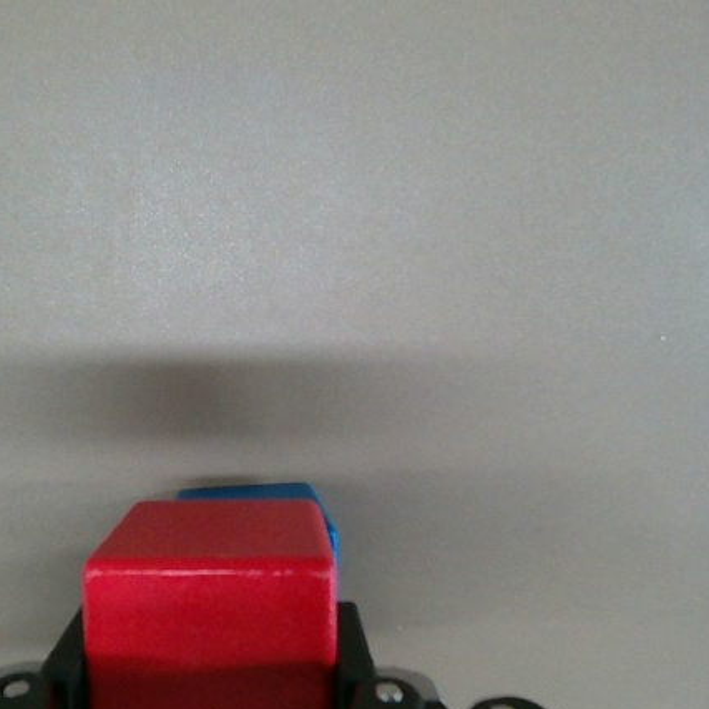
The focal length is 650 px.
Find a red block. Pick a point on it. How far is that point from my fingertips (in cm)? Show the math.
Where the fingertips would meet: at (224, 635), depth ≈ 16.4 cm
Red block: at (208, 593), depth ≈ 12.7 cm
Forward = object depth - fingertip depth = 12.7 - 16.4 = -3.7 cm
Right of the fingertips ≈ -0.1 cm
Down from the fingertips ≈ -2.2 cm
Distance = √(forward² + right² + down²) = √((-3.7)² + (-0.1)² + (-2.2)²) = 4.3 cm
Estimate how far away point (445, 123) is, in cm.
21.6
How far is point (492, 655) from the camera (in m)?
0.245
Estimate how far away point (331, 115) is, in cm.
21.2
